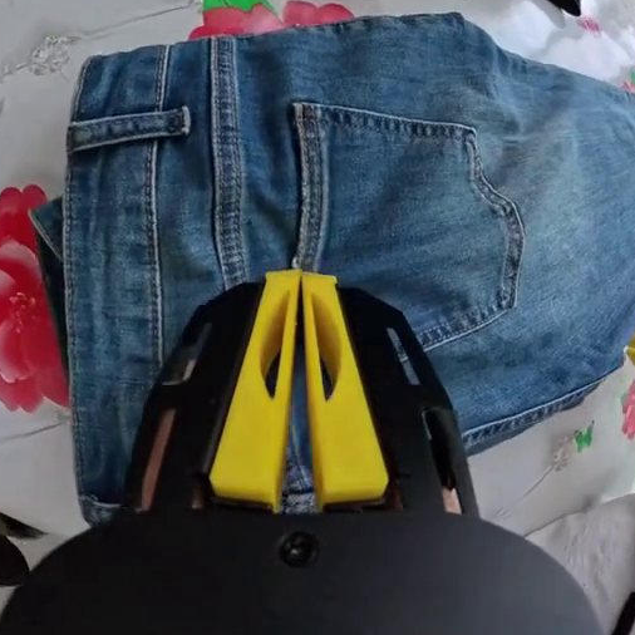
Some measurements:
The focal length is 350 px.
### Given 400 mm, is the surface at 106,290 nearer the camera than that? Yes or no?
yes

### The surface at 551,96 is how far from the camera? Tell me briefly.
The surface at 551,96 sits about 270 mm away.

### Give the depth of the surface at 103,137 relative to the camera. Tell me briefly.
Estimated at 143 mm.

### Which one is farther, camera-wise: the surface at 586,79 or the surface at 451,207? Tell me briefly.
My answer is the surface at 586,79.

